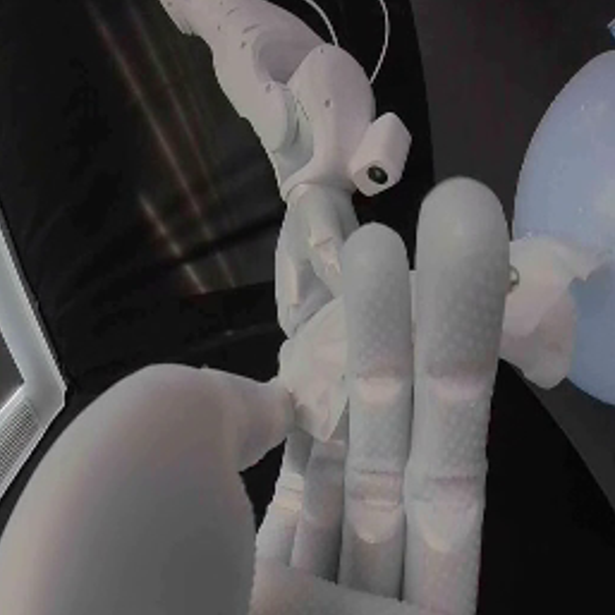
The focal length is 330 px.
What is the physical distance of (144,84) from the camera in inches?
39.56

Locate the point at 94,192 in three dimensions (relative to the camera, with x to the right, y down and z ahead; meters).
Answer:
(-0.786, -0.405, 1.076)

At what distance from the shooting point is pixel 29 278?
1.120 metres

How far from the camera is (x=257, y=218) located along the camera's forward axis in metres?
1.188

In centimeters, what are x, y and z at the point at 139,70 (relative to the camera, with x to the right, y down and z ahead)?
(-53.4, -71.6, 98.9)

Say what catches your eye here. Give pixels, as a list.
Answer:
- sheet mask (539,312)

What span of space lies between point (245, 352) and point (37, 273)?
99.5 cm

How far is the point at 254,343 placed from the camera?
1.202 metres

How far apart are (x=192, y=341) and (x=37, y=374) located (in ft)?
2.401

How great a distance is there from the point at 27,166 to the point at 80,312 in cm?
57.2

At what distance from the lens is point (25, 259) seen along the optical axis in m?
1.098

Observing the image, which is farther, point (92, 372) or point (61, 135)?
point (92, 372)

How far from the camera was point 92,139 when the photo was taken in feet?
3.352

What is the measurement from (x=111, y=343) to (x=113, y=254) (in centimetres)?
32.9

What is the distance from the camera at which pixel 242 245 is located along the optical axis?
3.965 ft

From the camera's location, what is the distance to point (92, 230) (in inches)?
43.84
